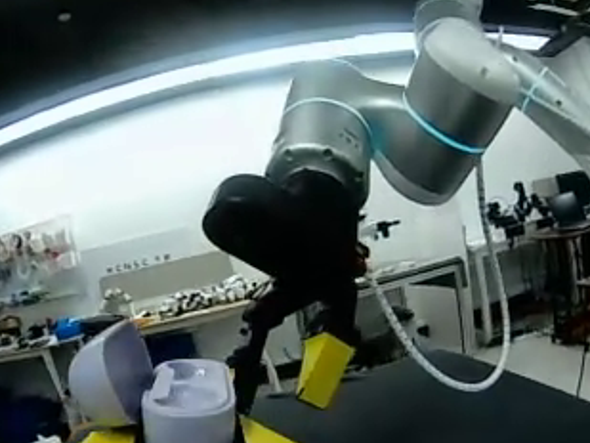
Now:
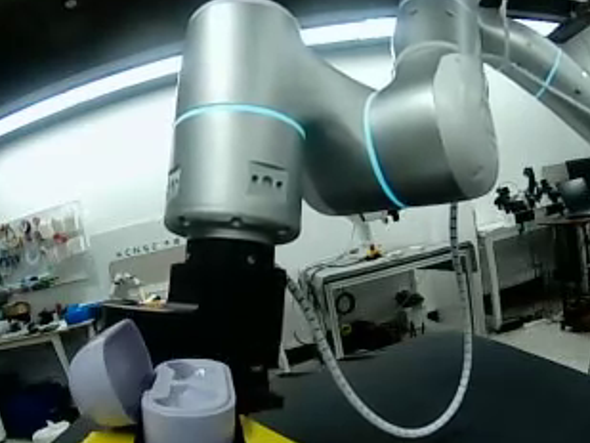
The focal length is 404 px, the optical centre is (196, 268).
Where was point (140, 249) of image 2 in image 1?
[130, 264]
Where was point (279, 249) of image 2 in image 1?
hidden
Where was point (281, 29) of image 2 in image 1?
moved
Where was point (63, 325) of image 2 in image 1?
[54, 340]
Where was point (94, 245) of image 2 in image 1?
[85, 260]
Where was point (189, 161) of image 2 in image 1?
moved
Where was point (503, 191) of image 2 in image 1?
[493, 206]
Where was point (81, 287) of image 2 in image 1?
[71, 302]
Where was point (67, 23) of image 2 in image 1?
[62, 36]
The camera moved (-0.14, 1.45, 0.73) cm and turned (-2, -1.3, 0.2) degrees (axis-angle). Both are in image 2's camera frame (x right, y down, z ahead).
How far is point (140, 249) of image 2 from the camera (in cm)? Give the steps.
Same point in image 1: (130, 264)
Lens distortion: small
With the camera's turn undone = (130, 264) rotated by (2, 1.3, -0.2) degrees = (139, 250)
Shift in x = 139 - 140 = -1 px, too small to triangulate
Depth by eye ≈ 318.0 cm
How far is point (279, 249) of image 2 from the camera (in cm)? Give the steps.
Same point in image 1: hidden, so can't triangulate
Depth by eye ≈ 301.1 cm
